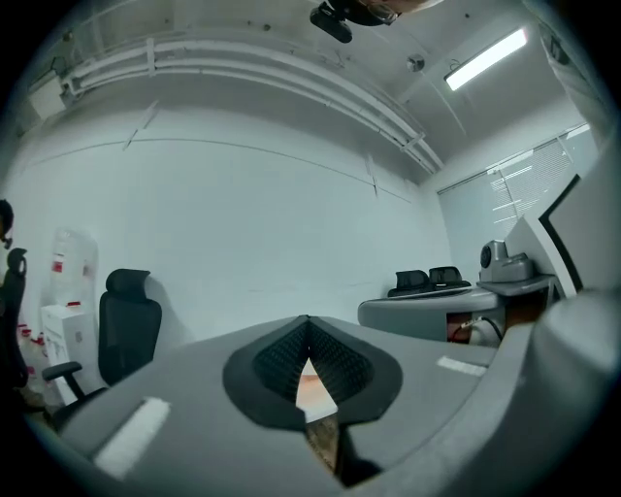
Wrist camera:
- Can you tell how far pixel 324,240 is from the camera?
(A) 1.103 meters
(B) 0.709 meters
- (A) 1.103 meters
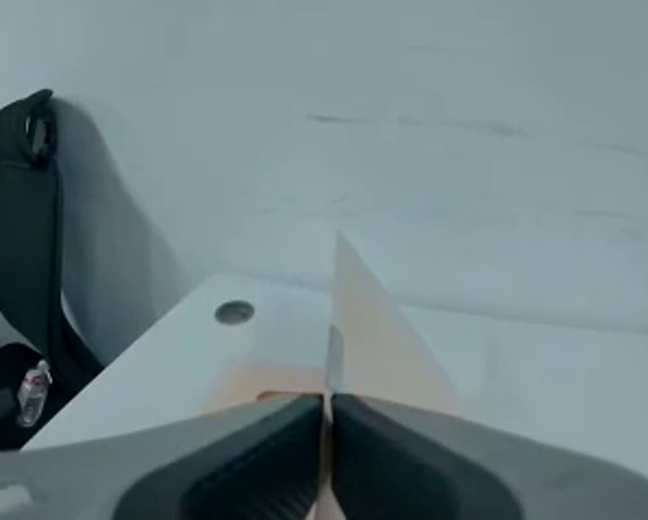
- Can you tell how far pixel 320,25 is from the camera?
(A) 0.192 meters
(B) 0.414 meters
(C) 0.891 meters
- (B) 0.414 meters
